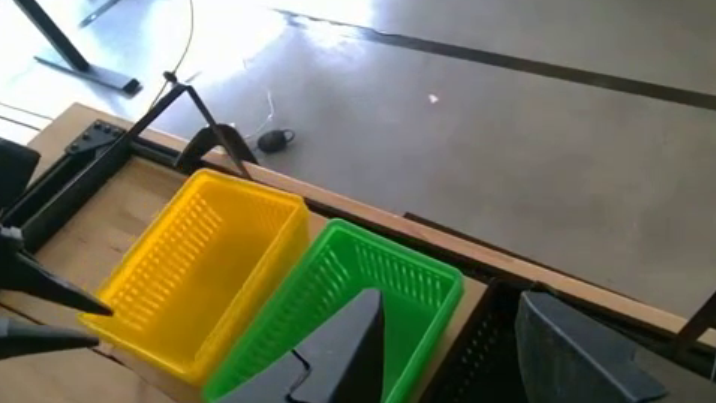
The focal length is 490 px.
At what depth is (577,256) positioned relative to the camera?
52.83 inches

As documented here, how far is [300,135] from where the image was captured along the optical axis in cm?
195.8

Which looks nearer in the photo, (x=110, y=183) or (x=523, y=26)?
(x=110, y=183)

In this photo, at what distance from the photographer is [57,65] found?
105.73 inches

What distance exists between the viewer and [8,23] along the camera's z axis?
3.070 metres

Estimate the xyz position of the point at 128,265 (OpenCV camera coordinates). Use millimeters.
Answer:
(-180, 51, 402)

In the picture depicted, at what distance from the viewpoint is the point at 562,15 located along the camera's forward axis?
2.043 meters

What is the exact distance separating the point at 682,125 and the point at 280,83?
5.216 feet

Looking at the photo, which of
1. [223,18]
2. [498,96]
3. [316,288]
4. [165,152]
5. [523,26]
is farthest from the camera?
[223,18]

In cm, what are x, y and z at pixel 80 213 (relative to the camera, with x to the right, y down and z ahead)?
(-33.3, 1.5, 62.3)

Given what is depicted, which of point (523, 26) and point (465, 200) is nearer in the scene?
point (465, 200)

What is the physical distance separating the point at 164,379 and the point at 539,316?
1.465 ft

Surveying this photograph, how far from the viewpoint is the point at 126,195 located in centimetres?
62.3

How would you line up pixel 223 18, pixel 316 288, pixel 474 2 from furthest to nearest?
pixel 223 18
pixel 474 2
pixel 316 288

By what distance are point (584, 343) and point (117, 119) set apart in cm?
75.7

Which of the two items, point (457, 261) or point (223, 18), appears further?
point (223, 18)

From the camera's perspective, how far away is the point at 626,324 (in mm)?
345

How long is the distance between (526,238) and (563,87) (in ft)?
2.297

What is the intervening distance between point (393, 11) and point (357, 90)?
1.851 feet

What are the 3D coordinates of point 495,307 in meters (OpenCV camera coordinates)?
(0.111, 0.085, 0.379)

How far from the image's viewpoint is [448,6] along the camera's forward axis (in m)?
2.272

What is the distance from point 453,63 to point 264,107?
81.1cm

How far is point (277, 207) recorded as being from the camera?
418 mm
